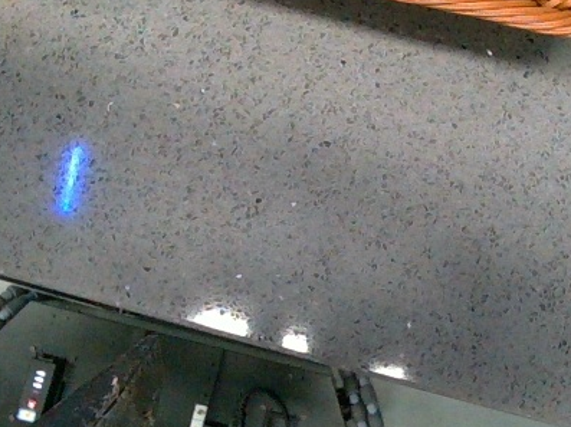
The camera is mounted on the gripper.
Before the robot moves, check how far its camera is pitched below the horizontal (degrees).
82 degrees.
